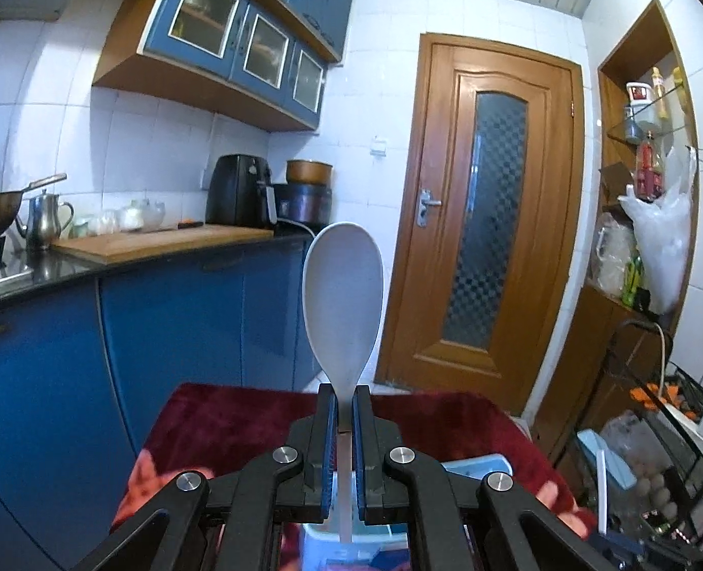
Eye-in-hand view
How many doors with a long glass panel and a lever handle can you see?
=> Just one.
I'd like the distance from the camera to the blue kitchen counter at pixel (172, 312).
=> 63.9 centimeters
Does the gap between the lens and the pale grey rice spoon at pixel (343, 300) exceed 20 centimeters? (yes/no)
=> no
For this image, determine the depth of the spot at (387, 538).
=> 16.0 centimeters
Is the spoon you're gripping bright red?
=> No, it's pale grey.
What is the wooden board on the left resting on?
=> The wooden board is resting on the dark countertop above the blue cabinets.
